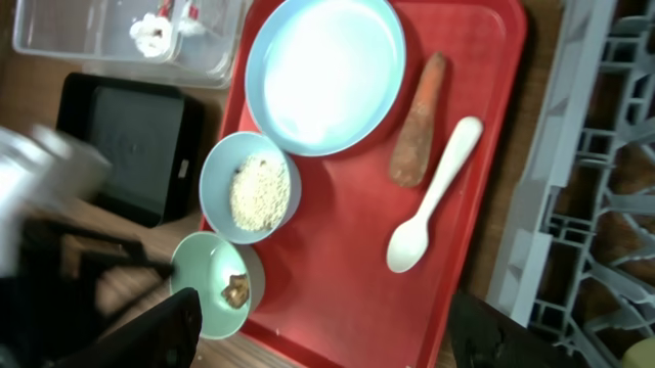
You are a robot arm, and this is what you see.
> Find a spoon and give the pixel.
430,209
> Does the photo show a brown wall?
no
